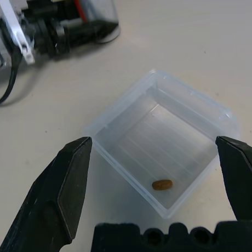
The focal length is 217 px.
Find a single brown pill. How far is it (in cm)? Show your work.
Position in the image: (163, 184)
Edge pixels: (151, 186), (173, 184)
Span in pixels = sqrt((173 - 151)**2 + (186 - 184)**2) = 22 px
Physical span ~ 2.1 cm
Distance = focal length * physical span / span in pixels = 217 * 2.1 / 22 = 20.7 cm
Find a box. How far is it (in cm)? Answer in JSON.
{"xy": [156, 136], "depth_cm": 25.3}
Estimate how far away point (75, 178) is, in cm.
9.6
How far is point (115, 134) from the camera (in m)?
0.266
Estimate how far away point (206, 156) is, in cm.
22.8
